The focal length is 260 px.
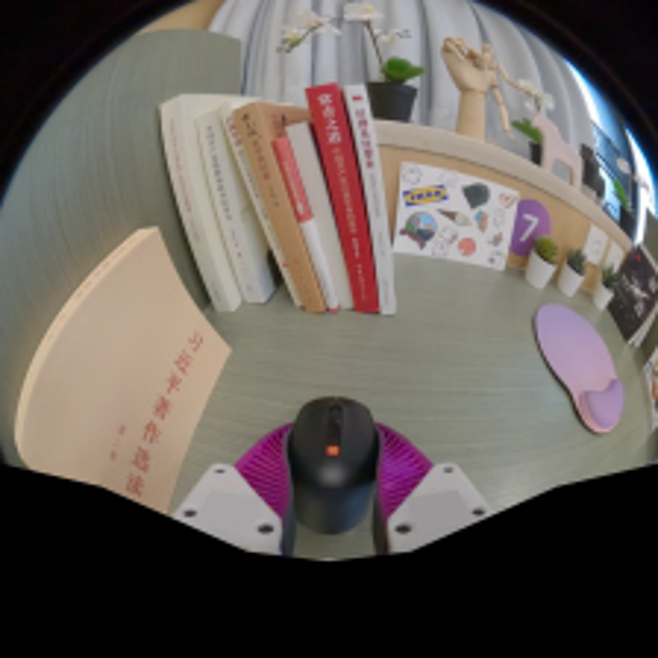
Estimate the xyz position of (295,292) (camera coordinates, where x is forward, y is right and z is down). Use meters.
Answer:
(0.282, -0.038, -0.040)

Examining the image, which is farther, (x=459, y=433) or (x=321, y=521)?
(x=459, y=433)

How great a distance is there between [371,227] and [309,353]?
0.450 ft

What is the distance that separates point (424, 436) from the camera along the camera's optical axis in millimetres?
195

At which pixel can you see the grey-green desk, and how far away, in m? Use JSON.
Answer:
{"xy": [442, 368], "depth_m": 0.243}

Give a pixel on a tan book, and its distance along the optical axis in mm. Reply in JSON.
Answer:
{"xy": [133, 359], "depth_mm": 146}

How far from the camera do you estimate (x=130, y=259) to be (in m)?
0.141

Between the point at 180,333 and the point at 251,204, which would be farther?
the point at 251,204

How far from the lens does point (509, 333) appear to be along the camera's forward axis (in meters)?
0.274

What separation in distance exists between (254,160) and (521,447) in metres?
0.358

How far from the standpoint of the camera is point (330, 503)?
0.349 ft

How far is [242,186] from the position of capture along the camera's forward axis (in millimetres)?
215

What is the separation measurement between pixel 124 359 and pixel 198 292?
160 mm

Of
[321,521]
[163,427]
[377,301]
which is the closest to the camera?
[321,521]

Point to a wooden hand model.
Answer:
[471, 74]

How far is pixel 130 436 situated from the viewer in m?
0.129

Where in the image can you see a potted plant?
(398,83)

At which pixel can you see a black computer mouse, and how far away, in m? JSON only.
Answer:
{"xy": [333, 462], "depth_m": 0.106}

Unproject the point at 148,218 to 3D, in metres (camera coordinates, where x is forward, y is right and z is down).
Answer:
(0.175, -0.166, -0.100)

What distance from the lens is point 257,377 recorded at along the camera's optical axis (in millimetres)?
240

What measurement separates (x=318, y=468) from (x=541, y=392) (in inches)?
10.64

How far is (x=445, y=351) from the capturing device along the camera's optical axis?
25.8 cm
